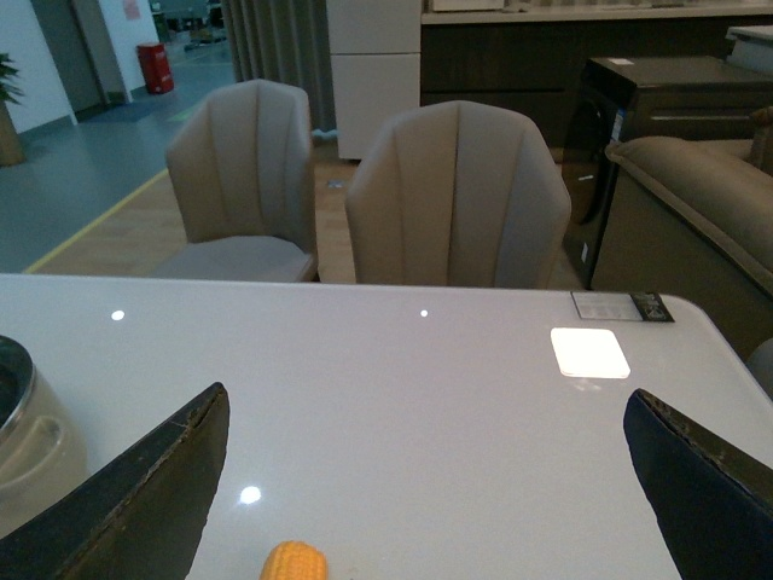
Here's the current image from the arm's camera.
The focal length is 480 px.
- The corn at (x=294, y=561) — how far ahead of the fingertips along the approach axis (inches)?
- About 5.3 in.
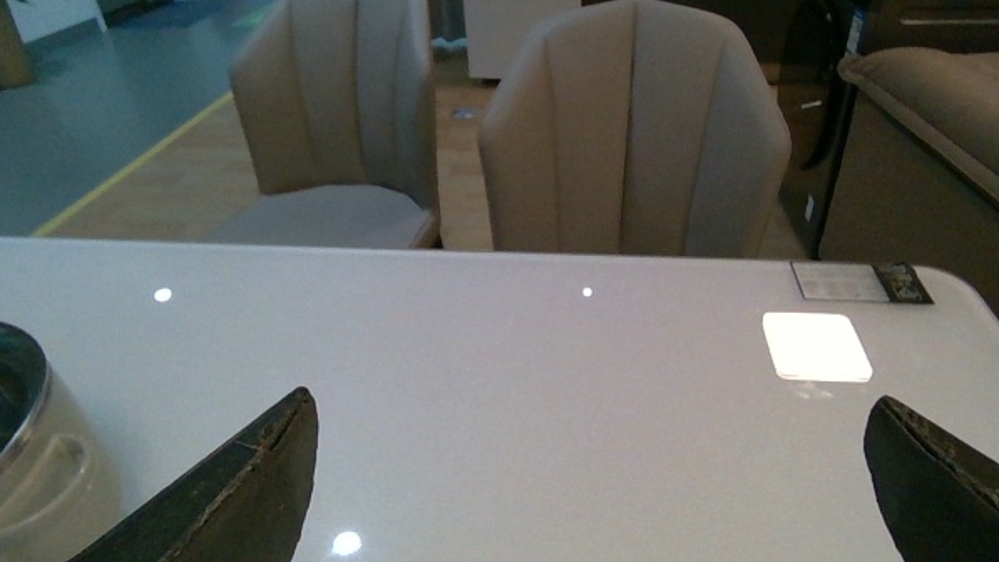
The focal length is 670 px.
- The pot at (x=57, y=472) — how far ahead of the fingertips along the approach axis (inches)?
- About 7.9 in.
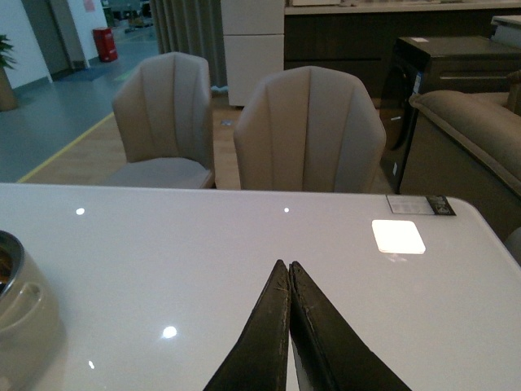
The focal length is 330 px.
- The pot at (x=28, y=300) — how far ahead of the fingertips along the approach axis (inches)?
- About 7.6 in.
